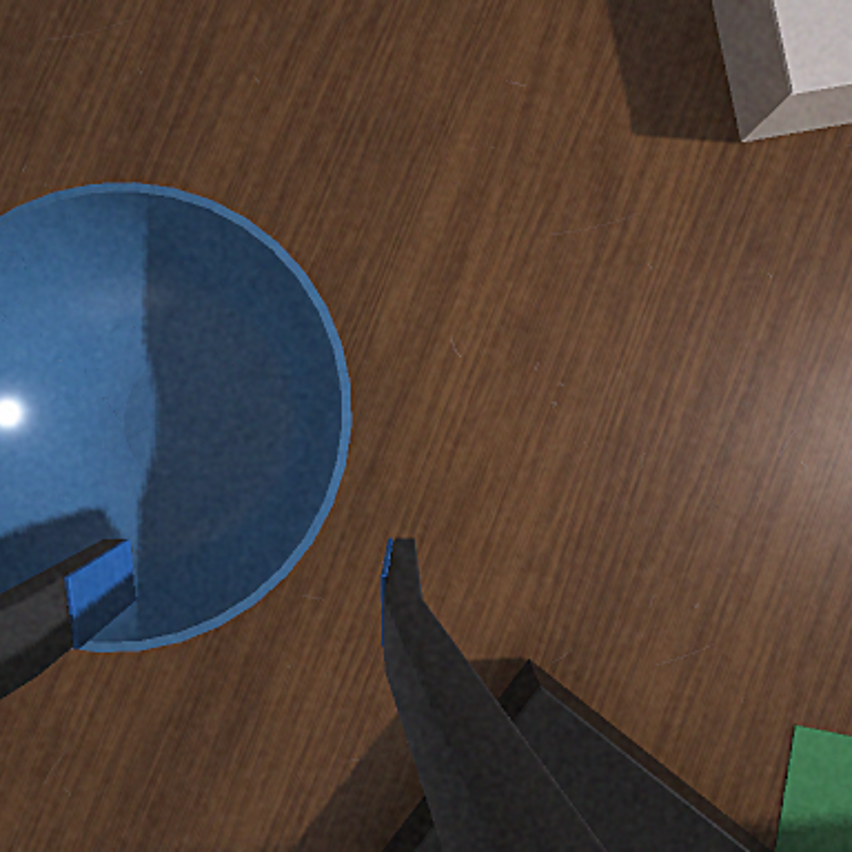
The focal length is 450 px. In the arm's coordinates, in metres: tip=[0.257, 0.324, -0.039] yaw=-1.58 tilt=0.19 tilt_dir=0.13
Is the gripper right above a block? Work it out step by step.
Block: pixel (815, 61)
Where the gripper would land: (299, 541)
Gap right in the picture ≈ 0.187 m
Gap up in the picture ≈ 0.178 m
Picture right, in the arm's axes = (cos(yaw), sin(yaw)) = (cos(-1.58), sin(-1.58)) = (-0.009, -1.000)
Picture up, in the arm's axes = (-sin(yaw), cos(yaw)) = (1.000, -0.009)
Move = gap right × picture right + gap up × picture up = 0.187 × (-0.009, -1.000) + 0.178 × (1.000, -0.009) = (0.176, -0.189) m
Goal = tip + move = (0.257, 0.324) + (0.176, -0.189) = (0.433, 0.135) m
Distance to move = √(0.176² + (-0.189)²) = 0.258 m
Lined up (within 0.02 m)? 0.258 ≥ 0.02, so no
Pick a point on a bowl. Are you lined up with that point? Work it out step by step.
Bowl: pixel (118, 407)
Where the gripper would land: (299, 541)
Gap right in the picture ≈ -0.090 m
Gap up in the picture ≈ 0.046 m
Picture right, in the arm's axes = (cos(yaw), sin(yaw)) = (cos(-1.58), sin(-1.58)) = (-0.009, -1.000)
Picture up, in the arm's axes = (-sin(yaw), cos(yaw)) = (1.000, -0.009)
Move = gap right × picture right + gap up × picture up = -0.090 × (-0.009, -1.000) + 0.046 × (1.000, -0.009) = (0.047, 0.090) m
Goal = tip + move = (0.257, 0.324) + (0.047, 0.090) = (0.304, 0.414) m
Distance to move = √(0.047² + 0.090²) = 0.102 m
Lined up (within 0.02 m)? 0.102 ≥ 0.02, so no
